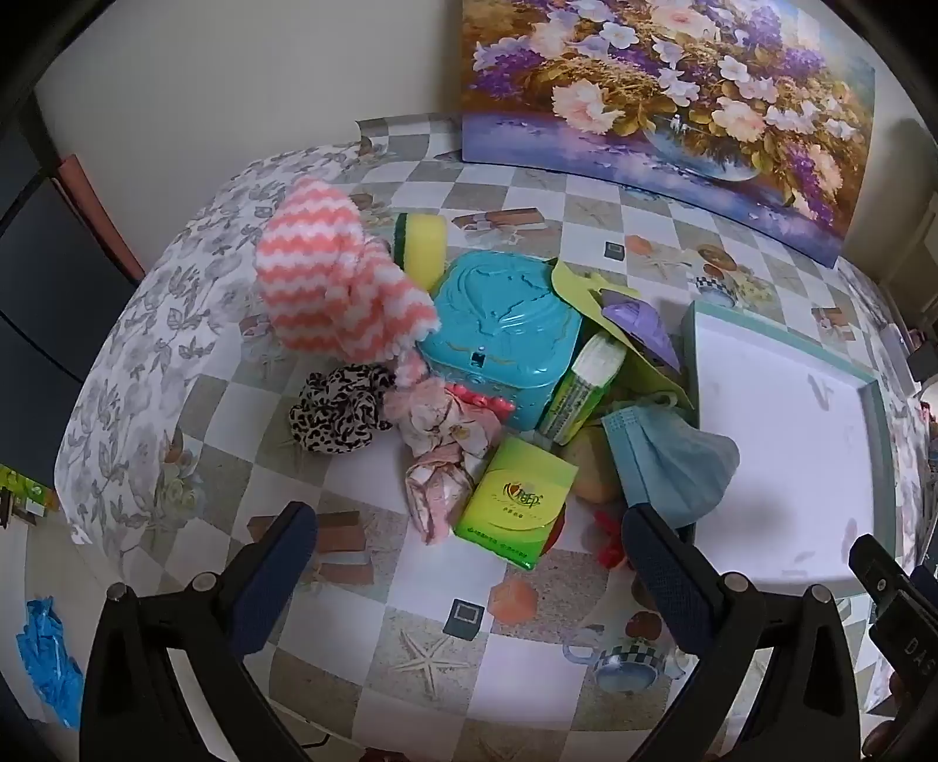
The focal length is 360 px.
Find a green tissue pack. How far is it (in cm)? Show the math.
Pixel: (516, 504)
Endpoints: (479, 482), (557, 521)
Size in pixels = sqrt((557 - 479)^2 + (521 - 482)^2) = 87 px
True size: about 4.7 cm
Depth = focal length * true size / size in pixels = 360 * 4.7 / 87 = 19.4 cm
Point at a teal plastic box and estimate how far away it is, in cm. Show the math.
Pixel: (499, 329)
Endpoints: (435, 292), (569, 365)
Size in pixels = sqrt((569 - 435)^2 + (365 - 292)^2) = 153 px
True size: about 8.0 cm
Depth = focal length * true size / size in pixels = 360 * 8.0 / 153 = 18.8 cm
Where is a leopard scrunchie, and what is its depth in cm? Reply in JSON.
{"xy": [337, 414], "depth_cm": 22.6}
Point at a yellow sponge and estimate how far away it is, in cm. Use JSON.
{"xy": [420, 244], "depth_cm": 18.6}
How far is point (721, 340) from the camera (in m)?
0.258
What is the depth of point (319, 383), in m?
0.229
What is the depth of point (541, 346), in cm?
17.0
